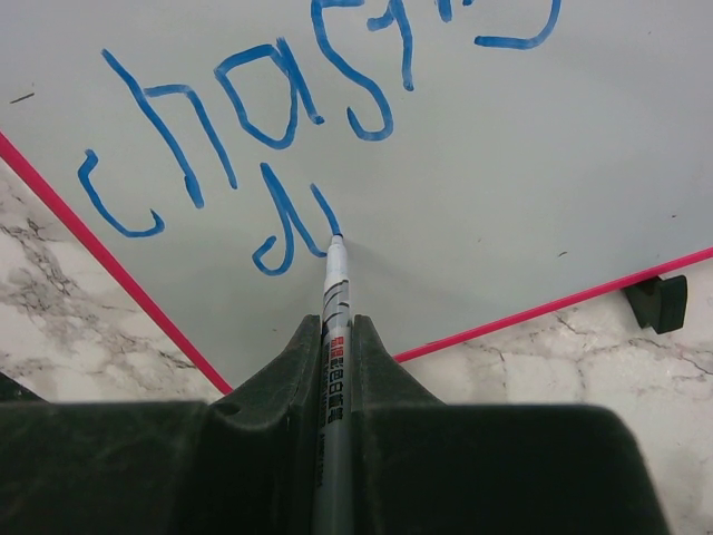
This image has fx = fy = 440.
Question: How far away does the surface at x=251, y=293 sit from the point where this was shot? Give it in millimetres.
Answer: 201 millimetres

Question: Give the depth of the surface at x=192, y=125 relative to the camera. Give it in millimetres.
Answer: 157 millimetres

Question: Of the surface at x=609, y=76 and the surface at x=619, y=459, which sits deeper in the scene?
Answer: the surface at x=609, y=76

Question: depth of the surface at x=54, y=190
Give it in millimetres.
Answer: 163 millimetres

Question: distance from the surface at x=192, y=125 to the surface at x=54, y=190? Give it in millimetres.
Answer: 59 millimetres

